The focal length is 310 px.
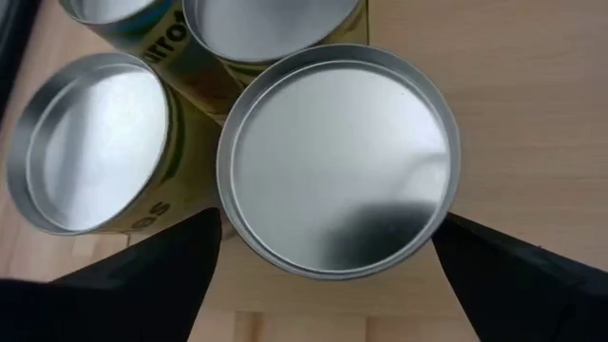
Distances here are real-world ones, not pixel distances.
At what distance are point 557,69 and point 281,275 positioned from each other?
19.2cm

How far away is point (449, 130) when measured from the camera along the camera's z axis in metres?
0.08

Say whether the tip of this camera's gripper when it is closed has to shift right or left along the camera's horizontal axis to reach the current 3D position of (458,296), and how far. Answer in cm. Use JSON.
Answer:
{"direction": "right", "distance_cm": 3.6}

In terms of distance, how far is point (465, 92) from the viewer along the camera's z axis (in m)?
0.18

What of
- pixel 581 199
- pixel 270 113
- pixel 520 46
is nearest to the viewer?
pixel 270 113

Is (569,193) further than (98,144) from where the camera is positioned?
Yes

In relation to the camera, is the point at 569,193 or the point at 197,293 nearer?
the point at 197,293

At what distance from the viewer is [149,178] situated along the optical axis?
9.6 centimetres

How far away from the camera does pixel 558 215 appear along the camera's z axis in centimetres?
15.4

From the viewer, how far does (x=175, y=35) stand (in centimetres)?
13.0

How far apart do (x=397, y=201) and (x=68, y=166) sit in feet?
0.34

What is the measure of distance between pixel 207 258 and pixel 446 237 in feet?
0.25

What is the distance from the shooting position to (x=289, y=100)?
0.09m

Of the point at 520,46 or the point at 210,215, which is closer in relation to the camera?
the point at 210,215

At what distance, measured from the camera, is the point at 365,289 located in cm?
16.3

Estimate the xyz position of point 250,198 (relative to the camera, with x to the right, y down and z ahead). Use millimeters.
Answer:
(-15, 7, 85)

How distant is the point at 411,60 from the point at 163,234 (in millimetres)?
172

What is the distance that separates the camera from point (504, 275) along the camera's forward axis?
2.94 inches

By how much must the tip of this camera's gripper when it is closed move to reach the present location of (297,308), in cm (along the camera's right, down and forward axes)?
(-1.5, 5.4, 5.7)

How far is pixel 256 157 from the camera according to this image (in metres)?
0.09

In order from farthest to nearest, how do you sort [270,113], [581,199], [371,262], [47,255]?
[47,255], [581,199], [270,113], [371,262]

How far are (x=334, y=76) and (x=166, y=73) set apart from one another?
99 mm

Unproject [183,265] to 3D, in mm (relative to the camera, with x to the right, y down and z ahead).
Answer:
(-31, 23, 78)

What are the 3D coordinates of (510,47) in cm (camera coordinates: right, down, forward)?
(12.0, -7.4, 17.8)

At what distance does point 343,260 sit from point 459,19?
0.605 feet

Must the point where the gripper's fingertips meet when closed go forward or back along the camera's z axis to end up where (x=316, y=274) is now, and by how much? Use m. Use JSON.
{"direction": "back", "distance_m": 0.035}

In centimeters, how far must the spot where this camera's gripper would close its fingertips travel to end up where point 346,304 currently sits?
7.4
